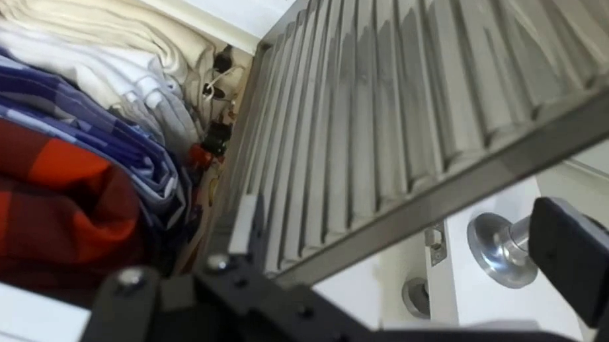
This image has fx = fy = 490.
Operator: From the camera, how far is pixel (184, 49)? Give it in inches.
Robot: about 13.8 inches
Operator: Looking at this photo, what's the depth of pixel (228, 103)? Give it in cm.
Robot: about 37.5 centimetres
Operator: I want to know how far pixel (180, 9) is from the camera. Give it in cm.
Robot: about 31.6 centimetres
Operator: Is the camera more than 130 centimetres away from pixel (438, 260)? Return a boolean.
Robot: false
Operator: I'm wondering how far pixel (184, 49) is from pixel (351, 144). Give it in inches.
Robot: about 8.6 inches
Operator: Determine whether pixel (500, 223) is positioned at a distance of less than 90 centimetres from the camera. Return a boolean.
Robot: true
